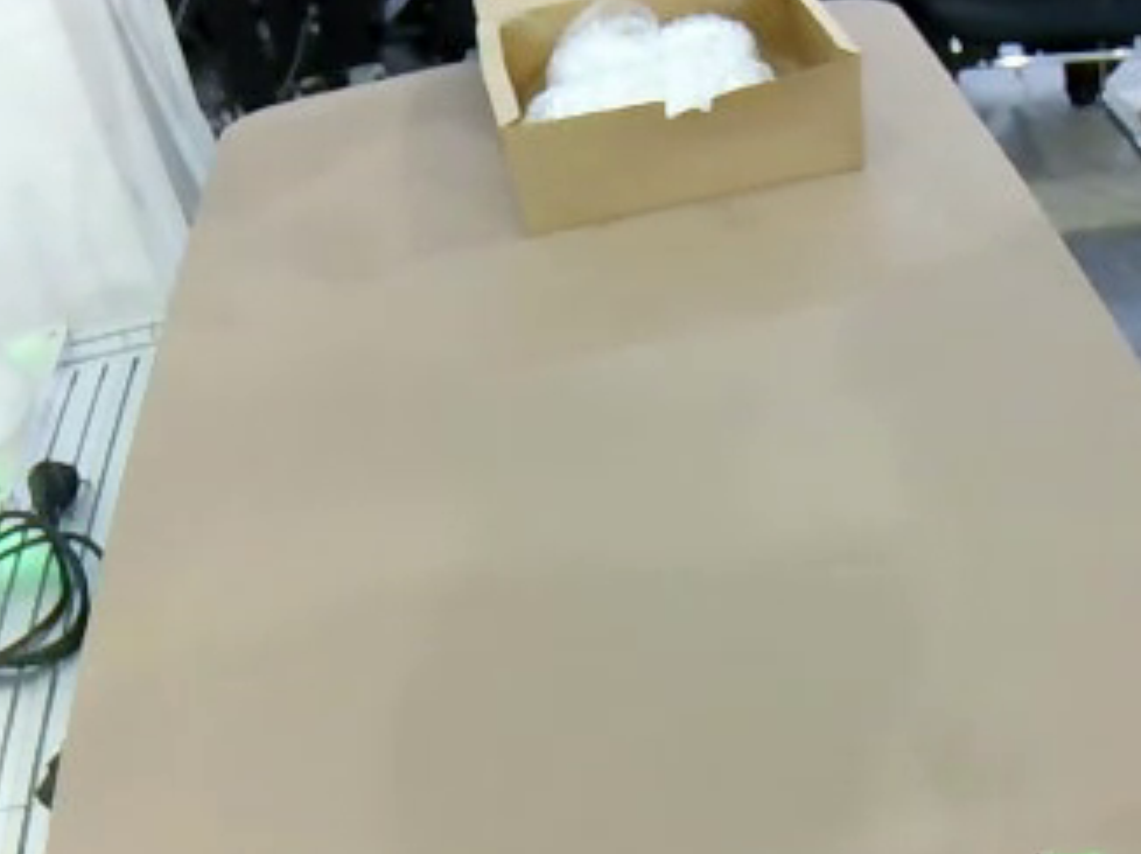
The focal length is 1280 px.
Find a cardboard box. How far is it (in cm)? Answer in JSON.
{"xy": [582, 169], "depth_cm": 81.4}
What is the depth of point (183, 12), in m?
2.49
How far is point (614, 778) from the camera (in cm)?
54.0
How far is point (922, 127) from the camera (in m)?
0.88
